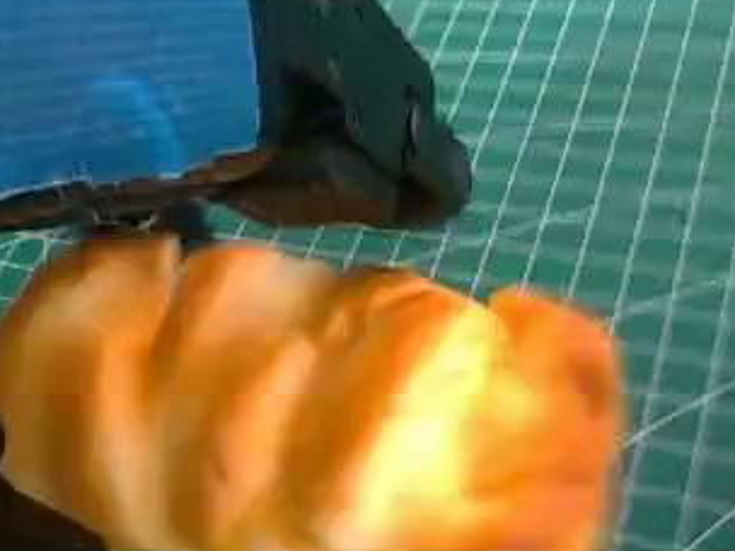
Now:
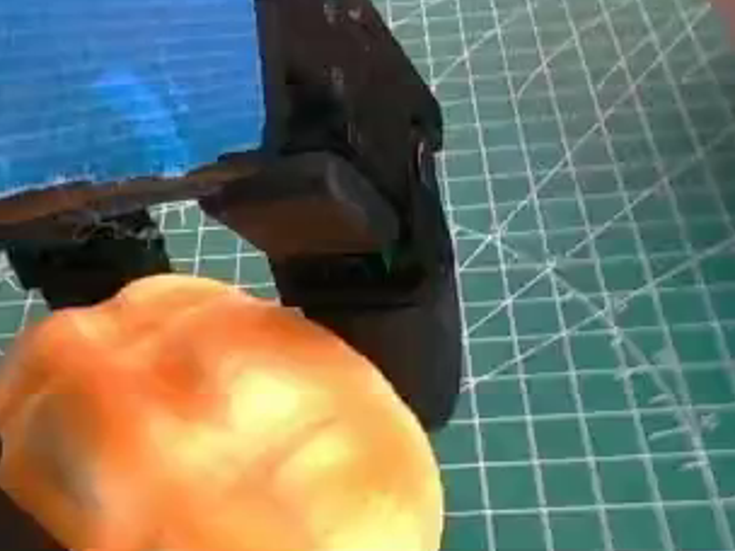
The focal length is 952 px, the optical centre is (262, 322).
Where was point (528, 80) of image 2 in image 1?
[724, 521]
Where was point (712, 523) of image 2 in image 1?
out of view
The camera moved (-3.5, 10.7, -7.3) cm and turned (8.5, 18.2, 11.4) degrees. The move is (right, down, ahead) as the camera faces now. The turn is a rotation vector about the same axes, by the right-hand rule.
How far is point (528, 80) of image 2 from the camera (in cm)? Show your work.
In image 1: (724, 521)
Lens distortion: small
With the camera's turn undone = (724, 521) rotated by (-8.5, -18.2, -11.4) degrees = (442, 584)
Shift in y = 584 - 80 = 504 px
Pixels from centre = 584 - 322 = 262 px
Depth = (focal length × move down - pixels from centre × move ahead) / shift = (952 × 10.7 - 262 × (-7.3)) / 504 = (10186.4 - (-1912.6)) / 504 = 12099 / 504 = 24.0 cm
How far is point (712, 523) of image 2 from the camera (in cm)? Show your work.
In image 1: out of view, so can't triangulate
Depth ≈ 15.8 cm
